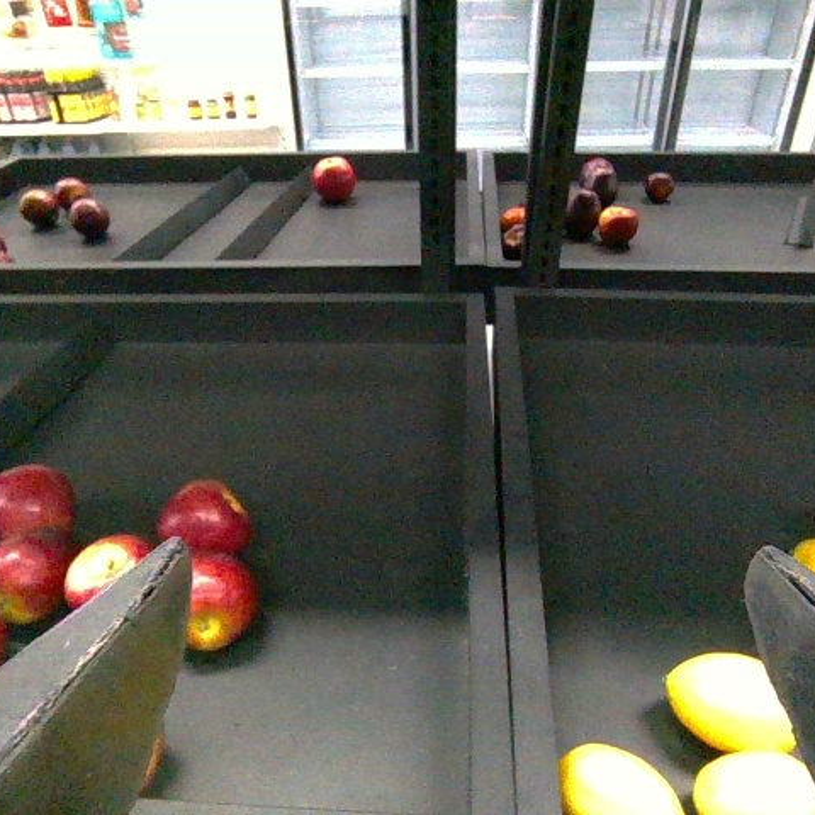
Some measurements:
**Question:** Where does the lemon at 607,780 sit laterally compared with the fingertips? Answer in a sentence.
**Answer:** It comes to 11.1 cm right.

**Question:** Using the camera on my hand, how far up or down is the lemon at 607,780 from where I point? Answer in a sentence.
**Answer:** Jog 33.2 cm down.

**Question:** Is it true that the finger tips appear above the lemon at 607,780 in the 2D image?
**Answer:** Yes.

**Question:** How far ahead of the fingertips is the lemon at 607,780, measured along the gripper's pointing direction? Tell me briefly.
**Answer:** 17.0 cm along the approach axis.

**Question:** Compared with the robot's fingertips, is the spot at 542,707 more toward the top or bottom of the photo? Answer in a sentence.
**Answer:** The spot at 542,707 is nearer the bottom of the photo than the robot's fingertips.

